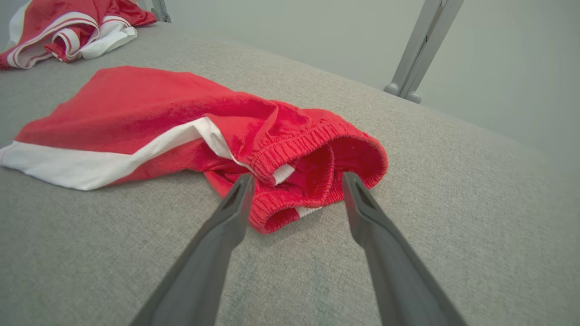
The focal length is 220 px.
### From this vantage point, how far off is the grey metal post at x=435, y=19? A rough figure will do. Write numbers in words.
twenty inches

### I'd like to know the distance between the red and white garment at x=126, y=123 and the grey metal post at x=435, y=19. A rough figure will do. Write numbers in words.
twenty-six inches

